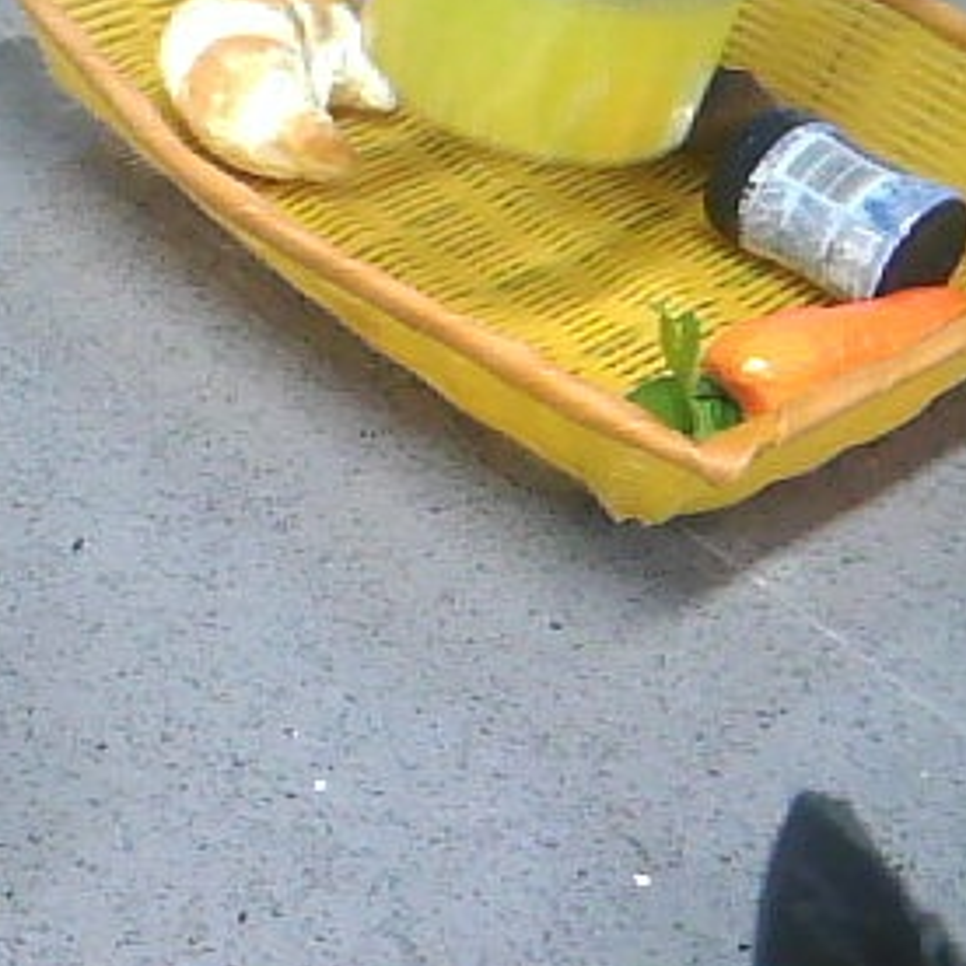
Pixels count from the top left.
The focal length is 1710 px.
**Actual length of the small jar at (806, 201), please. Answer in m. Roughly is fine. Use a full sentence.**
The length of the small jar at (806, 201) is about 0.09 m.

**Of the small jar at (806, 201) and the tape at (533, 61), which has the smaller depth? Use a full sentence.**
Of the small jar at (806, 201) and the tape at (533, 61), the one in front from the camera's view is the tape.

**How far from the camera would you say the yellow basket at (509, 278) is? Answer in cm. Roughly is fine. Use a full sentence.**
From the viewpoint of this photo, the yellow basket at (509, 278) is 59 cm away.

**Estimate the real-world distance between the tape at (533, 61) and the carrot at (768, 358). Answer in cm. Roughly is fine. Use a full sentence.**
In the real scene, the tape at (533, 61) and the carrot at (768, 358) are separated by 11 cm, point to point.

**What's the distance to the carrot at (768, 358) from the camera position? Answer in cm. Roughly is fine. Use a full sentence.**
The distance between the lens and the carrot at (768, 358) is 50 cm.

